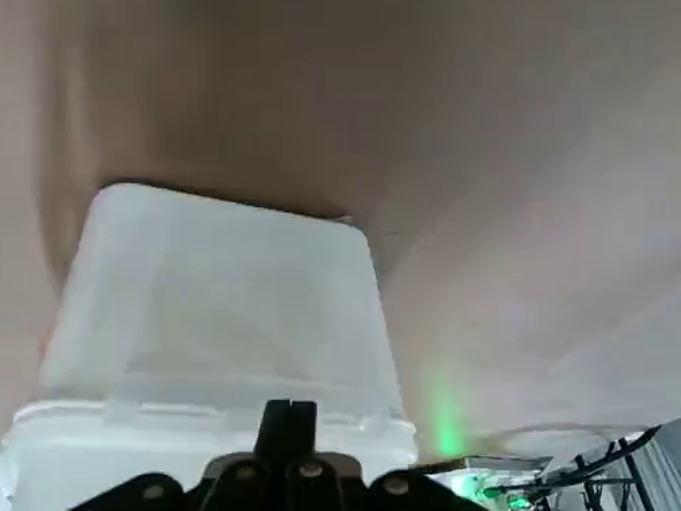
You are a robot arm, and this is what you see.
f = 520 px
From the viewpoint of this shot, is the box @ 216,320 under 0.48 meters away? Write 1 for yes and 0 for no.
1
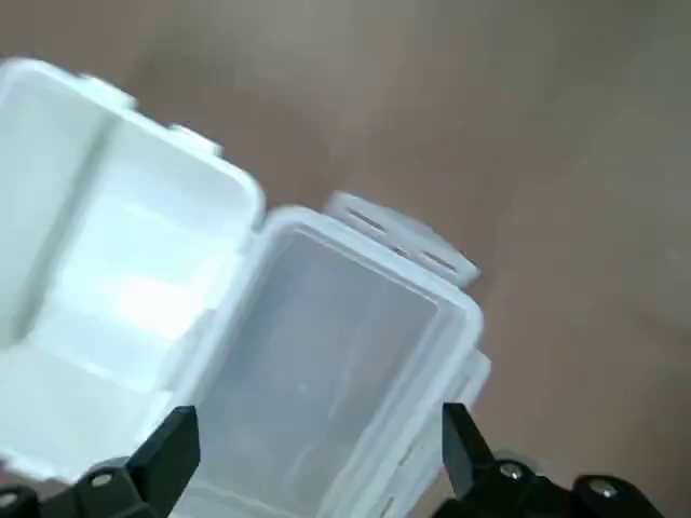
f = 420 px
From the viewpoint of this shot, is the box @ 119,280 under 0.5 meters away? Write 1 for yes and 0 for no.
1
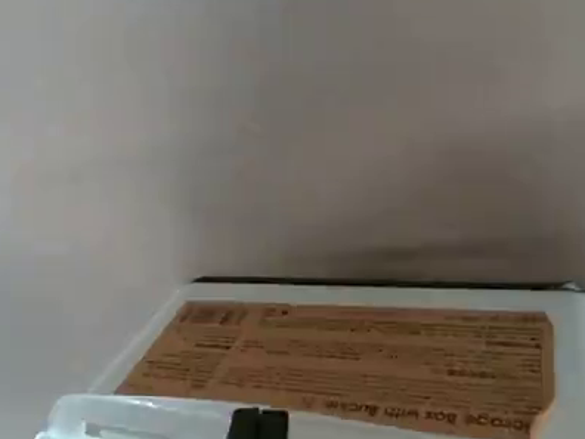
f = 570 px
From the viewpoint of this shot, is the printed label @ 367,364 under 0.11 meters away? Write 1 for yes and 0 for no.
0
